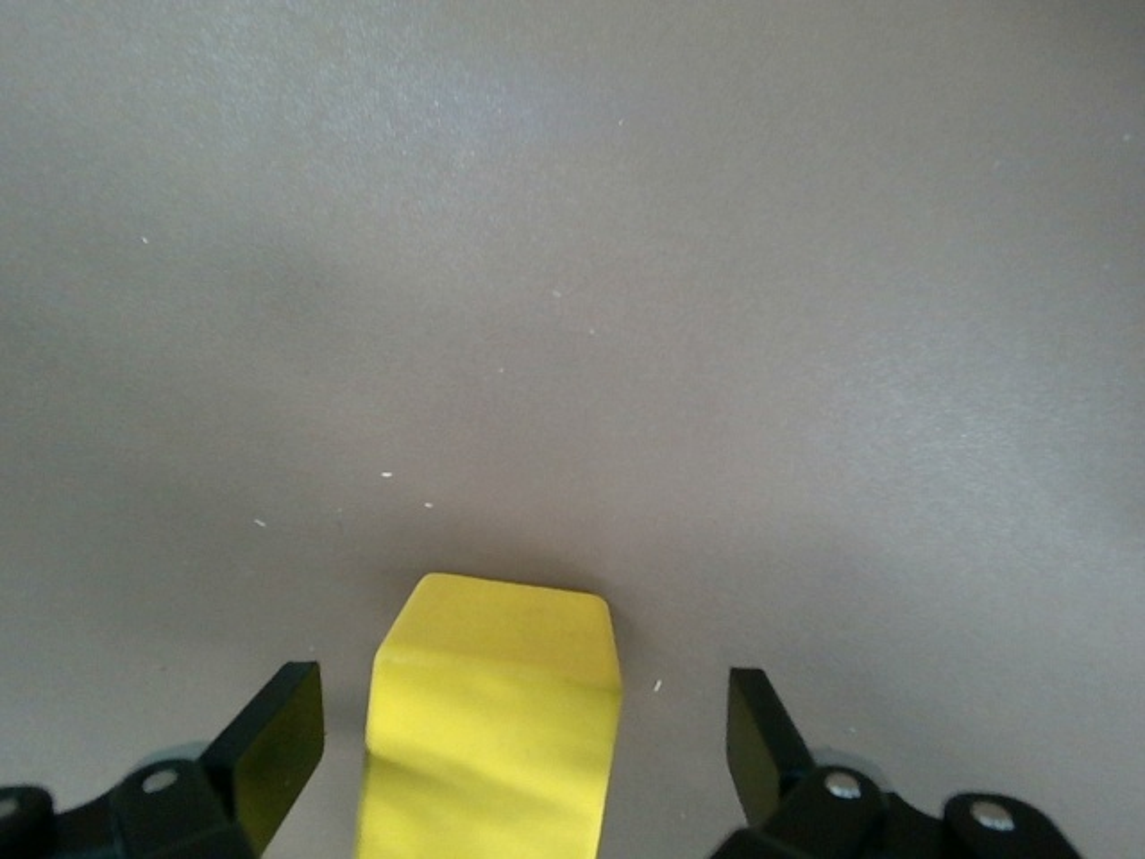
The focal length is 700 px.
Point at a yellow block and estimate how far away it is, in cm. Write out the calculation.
Position in the image: (494, 693)
Edge pixels: (369, 713), (614, 732)
Size in the image = sqrt((614 - 369)^2 + (732 - 713)^2) = 246 px
Physical size: about 4.7 cm
Distance = focal length * physical size / size in the image = 700 * 4.7 / 246 = 13.4 cm
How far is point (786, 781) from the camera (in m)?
0.112
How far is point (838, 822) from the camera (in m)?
0.096
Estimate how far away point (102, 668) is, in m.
0.180
